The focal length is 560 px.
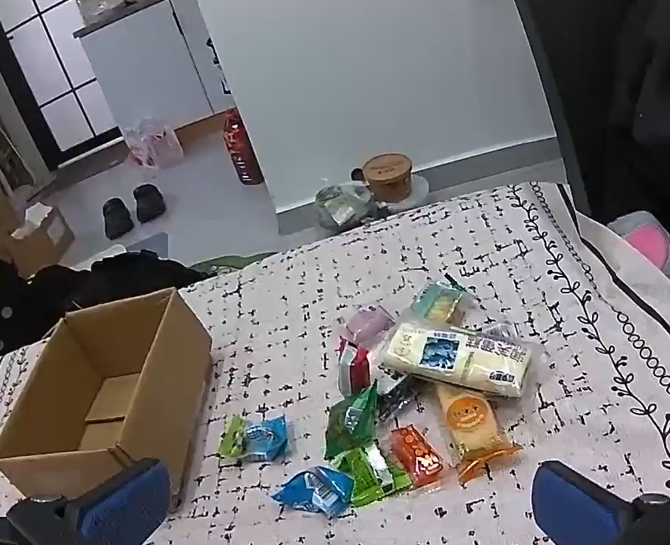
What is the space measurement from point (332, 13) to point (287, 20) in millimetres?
120

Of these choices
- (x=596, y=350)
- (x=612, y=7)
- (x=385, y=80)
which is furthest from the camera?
(x=385, y=80)

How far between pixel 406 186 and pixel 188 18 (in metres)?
1.578

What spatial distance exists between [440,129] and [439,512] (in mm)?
1385

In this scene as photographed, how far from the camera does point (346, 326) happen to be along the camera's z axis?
53.9 cm

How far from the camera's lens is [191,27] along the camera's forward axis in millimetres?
2435

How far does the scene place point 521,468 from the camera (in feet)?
1.228

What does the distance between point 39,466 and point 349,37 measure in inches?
52.43

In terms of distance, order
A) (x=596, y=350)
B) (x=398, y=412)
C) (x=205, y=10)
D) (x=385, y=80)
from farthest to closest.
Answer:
(x=385, y=80)
(x=205, y=10)
(x=398, y=412)
(x=596, y=350)

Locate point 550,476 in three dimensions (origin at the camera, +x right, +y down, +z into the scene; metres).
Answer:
(0.046, 0.043, 0.109)

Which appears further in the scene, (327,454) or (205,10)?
(205,10)

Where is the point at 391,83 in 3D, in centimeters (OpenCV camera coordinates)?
(15.2, -52.8, 151.4)

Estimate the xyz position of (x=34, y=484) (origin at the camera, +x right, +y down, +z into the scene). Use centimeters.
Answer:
(-26.9, 18.1, 42.7)

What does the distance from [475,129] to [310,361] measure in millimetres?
1247

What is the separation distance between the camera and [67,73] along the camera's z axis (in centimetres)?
292.7

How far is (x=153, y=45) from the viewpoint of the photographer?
2.463 meters

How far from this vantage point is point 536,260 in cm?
53.1

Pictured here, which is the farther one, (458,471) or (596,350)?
(596,350)

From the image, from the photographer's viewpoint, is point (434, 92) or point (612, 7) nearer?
point (612, 7)

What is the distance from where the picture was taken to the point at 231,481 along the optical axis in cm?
45.1

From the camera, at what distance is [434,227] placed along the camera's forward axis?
0.643 metres

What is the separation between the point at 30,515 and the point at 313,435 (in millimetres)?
409

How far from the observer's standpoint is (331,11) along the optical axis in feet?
4.583
